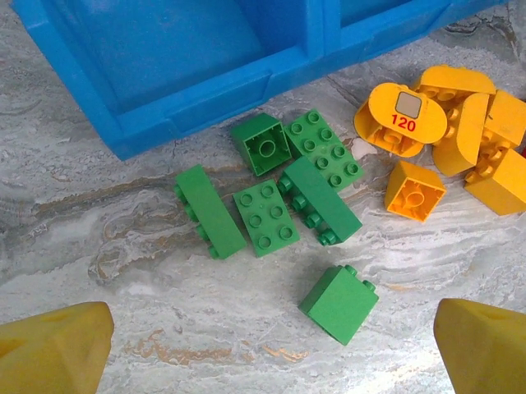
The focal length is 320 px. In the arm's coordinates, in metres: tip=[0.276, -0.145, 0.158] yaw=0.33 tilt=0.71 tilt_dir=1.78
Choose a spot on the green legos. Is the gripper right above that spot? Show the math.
Green legos: at (271, 215)
Going straight down, the gripper lands at: (250, 298)
Gap right in the image ≈ 0.013 m
Gap up in the image ≈ 0.056 m
Image right, in the arm's axes = (cos(yaw), sin(yaw)) = (cos(0.33), sin(0.33)) = (0.946, 0.324)
Image up, in the arm's axes = (-sin(yaw), cos(yaw)) = (-0.324, 0.946)
Move = gap right * image right + gap up * image up = 0.013 * (0.946, 0.324) + 0.056 * (-0.324, 0.946) = (-0.006, 0.057) m
Target = tip + move = (0.276, -0.145) + (-0.006, 0.057) = (0.270, -0.088) m
Distance to move = sqrt((-0.006)^2 + 0.057^2) = 0.057 m
Lined up (within 0.02 m)? 0.057 >= 0.02, so no
